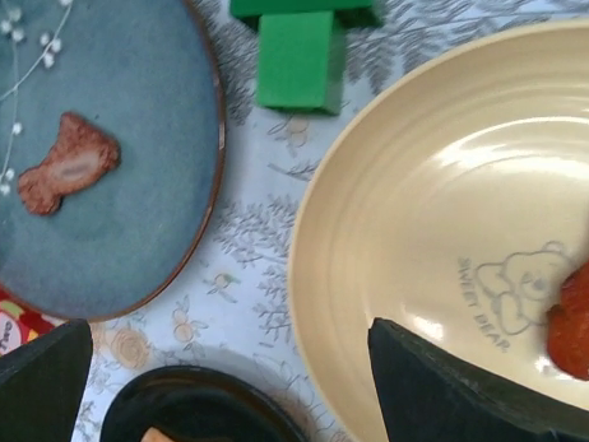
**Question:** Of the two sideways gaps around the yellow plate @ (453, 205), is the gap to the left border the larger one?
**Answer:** Yes

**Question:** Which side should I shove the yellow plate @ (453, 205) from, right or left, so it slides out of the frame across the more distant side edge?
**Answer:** Right

